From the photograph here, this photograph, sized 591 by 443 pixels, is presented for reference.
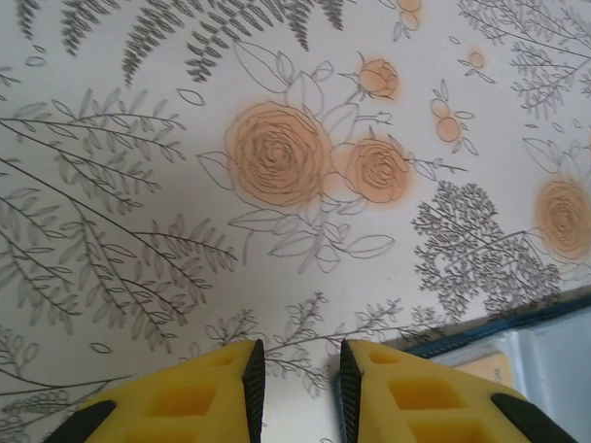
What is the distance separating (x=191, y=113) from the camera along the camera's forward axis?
0.129 metres

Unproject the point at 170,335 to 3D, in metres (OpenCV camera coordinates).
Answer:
(-0.039, 0.035, 0.117)

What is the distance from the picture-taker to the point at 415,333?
0.146m

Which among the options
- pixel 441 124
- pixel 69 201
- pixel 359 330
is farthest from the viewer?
pixel 441 124

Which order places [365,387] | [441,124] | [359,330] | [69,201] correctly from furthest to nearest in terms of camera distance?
[441,124] → [359,330] → [69,201] → [365,387]

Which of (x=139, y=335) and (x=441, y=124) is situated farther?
(x=441, y=124)

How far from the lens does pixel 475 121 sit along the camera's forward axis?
6.80 inches

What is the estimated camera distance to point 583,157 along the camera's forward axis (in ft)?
0.640

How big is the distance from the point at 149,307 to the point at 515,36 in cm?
21.2

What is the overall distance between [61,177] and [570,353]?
0.209 m

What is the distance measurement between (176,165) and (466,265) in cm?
12.2

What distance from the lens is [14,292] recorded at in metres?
0.105

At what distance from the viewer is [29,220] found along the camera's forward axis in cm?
10.9

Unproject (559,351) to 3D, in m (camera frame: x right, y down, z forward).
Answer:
(0.113, 0.056, 0.161)

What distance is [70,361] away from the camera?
0.352 feet

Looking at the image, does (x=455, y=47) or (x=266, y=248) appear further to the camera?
(x=455, y=47)

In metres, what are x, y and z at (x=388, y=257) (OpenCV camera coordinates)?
(0.036, 0.014, 0.147)

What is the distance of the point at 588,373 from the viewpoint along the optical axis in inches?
6.50

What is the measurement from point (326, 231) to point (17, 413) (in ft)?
0.347

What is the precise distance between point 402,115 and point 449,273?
69 millimetres

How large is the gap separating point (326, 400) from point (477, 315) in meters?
0.075

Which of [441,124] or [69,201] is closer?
[69,201]

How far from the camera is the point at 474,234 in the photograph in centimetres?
16.3
